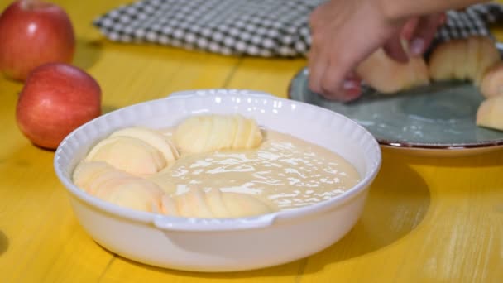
The distance from the camera to the dish handle @ (213, 223) is 74.2 cm.
The distance from the camera to the apple @ (56, 103) is 98.6 cm.
The distance from the camera to the white ceramic baking dish @ (237, 231) is 74.7 cm.
The distance from the camera to point (34, 145) is 101.3 cm.
